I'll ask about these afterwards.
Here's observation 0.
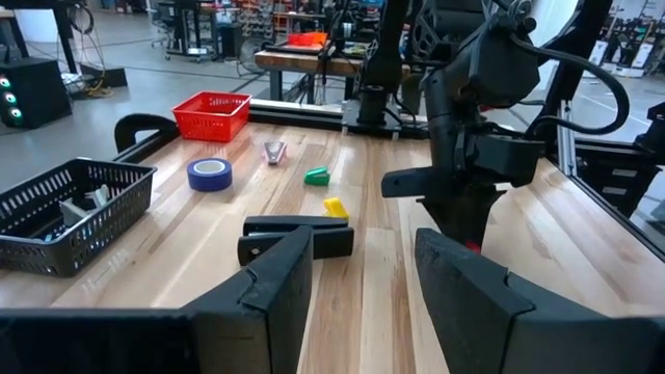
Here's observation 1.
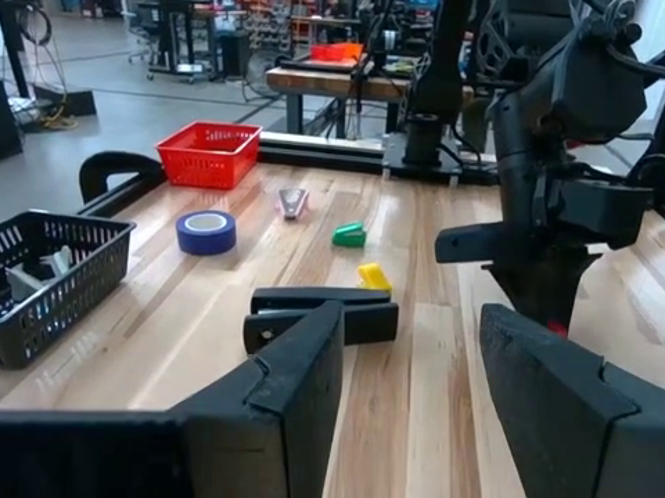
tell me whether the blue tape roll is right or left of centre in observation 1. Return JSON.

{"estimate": "left"}

